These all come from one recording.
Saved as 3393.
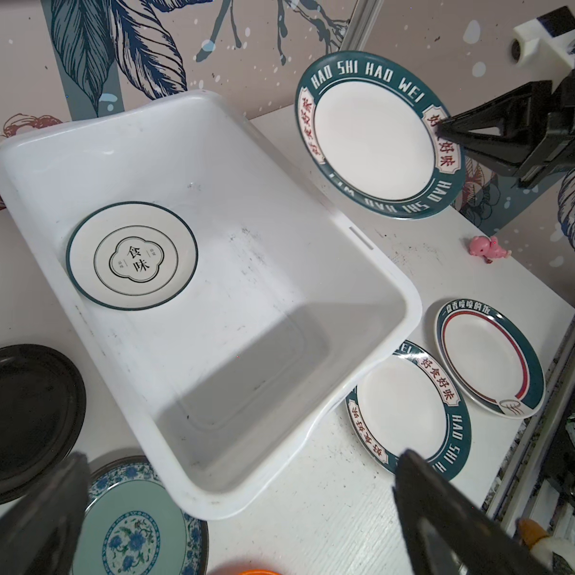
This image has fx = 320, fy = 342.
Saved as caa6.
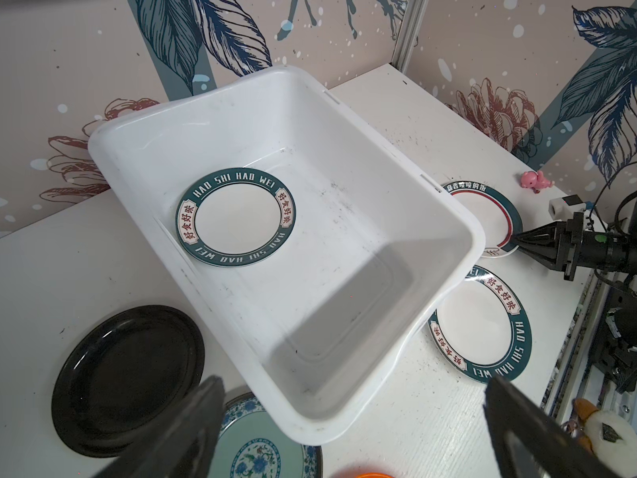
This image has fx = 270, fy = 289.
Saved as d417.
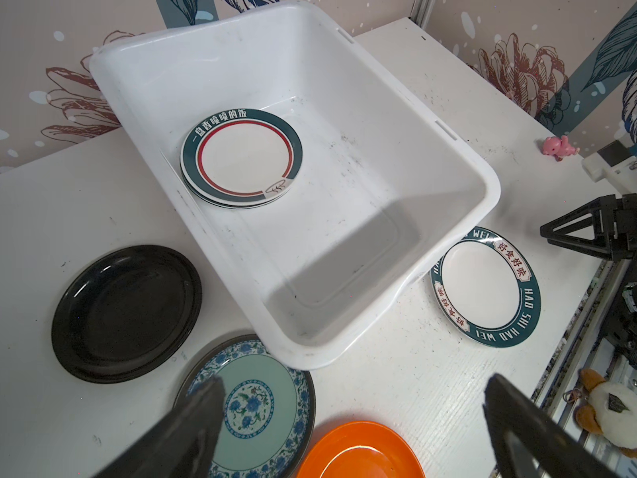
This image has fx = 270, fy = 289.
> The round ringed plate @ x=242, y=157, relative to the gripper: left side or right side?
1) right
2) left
2) left
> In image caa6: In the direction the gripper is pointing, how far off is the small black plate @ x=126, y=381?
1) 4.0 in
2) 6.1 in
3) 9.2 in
2) 6.1 in
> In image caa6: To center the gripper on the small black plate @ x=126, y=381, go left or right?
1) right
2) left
2) left
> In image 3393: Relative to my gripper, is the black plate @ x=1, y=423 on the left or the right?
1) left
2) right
1) left
